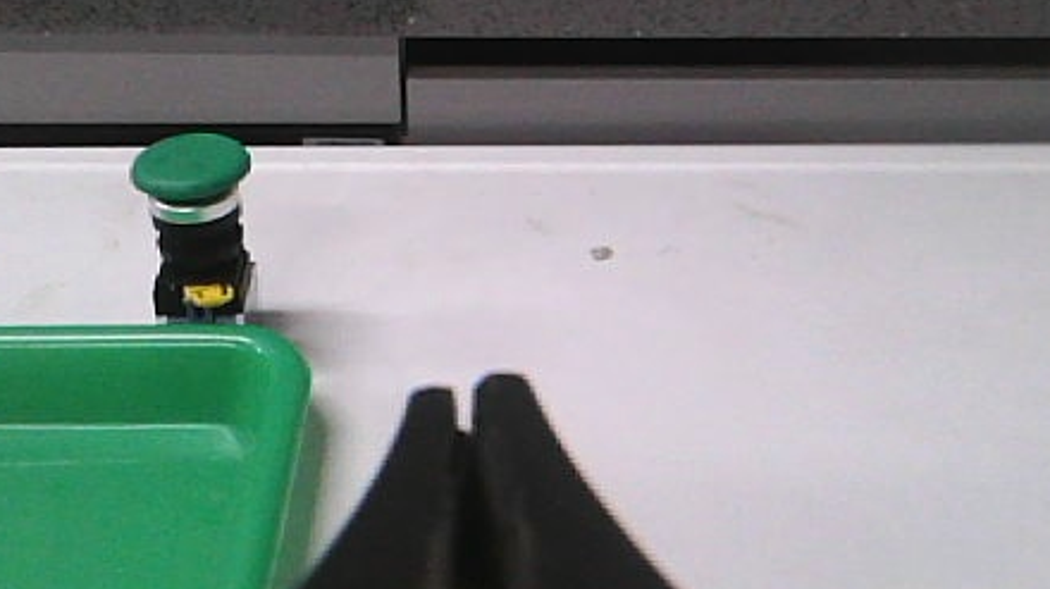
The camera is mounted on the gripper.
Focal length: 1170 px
width of the green button at pixel 192,165: 4 centimetres
